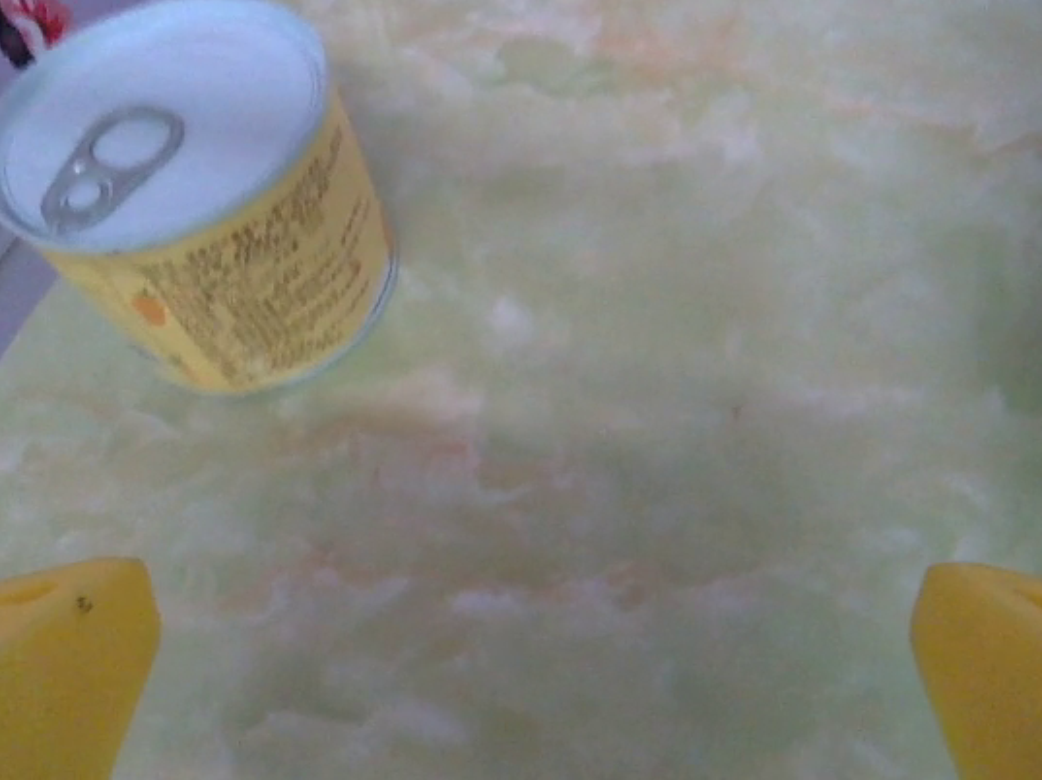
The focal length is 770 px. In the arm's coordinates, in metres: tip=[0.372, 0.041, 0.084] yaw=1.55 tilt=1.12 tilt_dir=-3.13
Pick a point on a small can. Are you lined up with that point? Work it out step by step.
Small can: at (195, 198)
Spot straight below the gripper: (557, 662)
Gap right in the picture ≈ -0.066 m
Gap up in the picture ≈ 0.071 m
Picture right, in the arm's axes = (cos(yaw), sin(yaw)) = (cos(1.55), sin(1.55)) = (0.021, 1.000)
Picture up, in the arm's axes = (-sin(yaw), cos(yaw)) = (-1.000, 0.021)
Move = gap right × picture right + gap up × picture up = -0.066 × (0.021, 1.000) + 0.071 × (-1.000, 0.021) = (-0.072, -0.065) m
Goal = tip + move = (0.372, 0.041) + (-0.072, -0.065) = (0.300, -0.024) m
Length of the move = √((-0.072)² + (-0.065)²) = 0.097 m
Lined up (within 0.02 m)? 0.097 ≥ 0.02, so no
